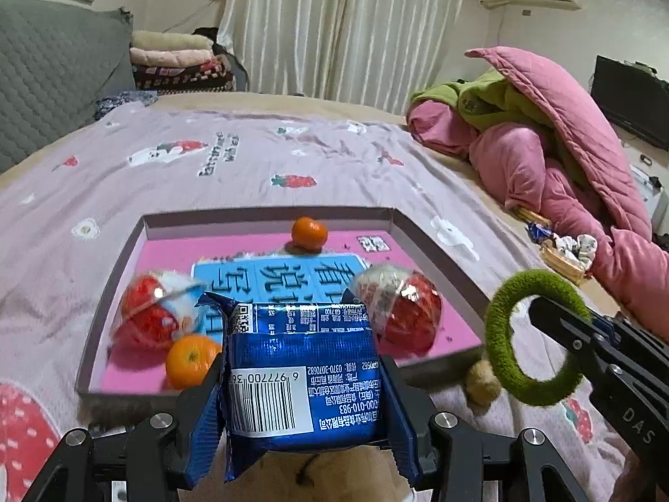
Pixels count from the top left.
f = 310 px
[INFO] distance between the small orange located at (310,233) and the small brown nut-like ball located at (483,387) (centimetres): 21
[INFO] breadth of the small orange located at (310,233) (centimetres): 4
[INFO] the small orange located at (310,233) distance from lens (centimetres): 30
